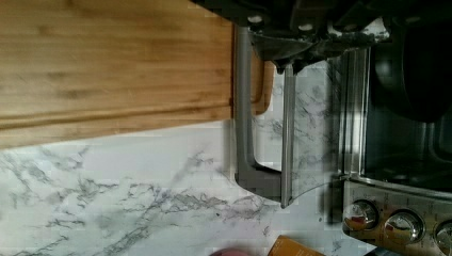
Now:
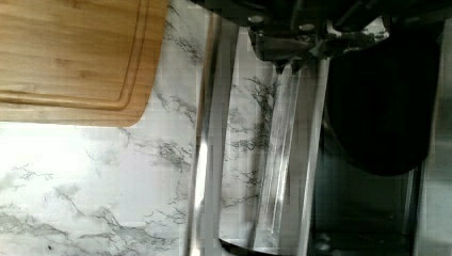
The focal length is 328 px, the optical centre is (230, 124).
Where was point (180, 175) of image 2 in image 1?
hidden
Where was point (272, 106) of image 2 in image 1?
[339, 79]
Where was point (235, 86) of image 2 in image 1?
[316, 69]
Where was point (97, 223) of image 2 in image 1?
[243, 189]
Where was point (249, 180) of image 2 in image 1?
[329, 140]
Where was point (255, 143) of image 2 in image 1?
[330, 111]
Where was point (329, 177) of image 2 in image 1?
[385, 128]
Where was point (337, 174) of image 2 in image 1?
[389, 125]
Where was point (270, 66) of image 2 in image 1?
hidden
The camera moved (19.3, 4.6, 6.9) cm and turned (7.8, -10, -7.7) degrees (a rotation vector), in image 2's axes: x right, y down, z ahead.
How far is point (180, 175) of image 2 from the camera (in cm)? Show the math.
Match in image 1: hidden, so can't triangulate
Depth ≈ 33.7 cm
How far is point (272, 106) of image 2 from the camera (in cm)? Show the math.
Match in image 1: (339, 79)
Lens distortion: small
Corrected for the turn = (339, 79) rotated by (-7.8, 10, 7.7) degrees = (409, 142)
Disparity in x = 409 − 272 = 137 px
Pixels from centre = 409 − 230 = 179 px
Depth = (focal length × move right − pixels from centre × move ahead) ÷ disparity = (328 × 19.3 − 179 × 6.9) ÷ 137 = (6330.4 − 1235.1) ÷ 137 = 5095.3 ÷ 137 = 37.2 cm
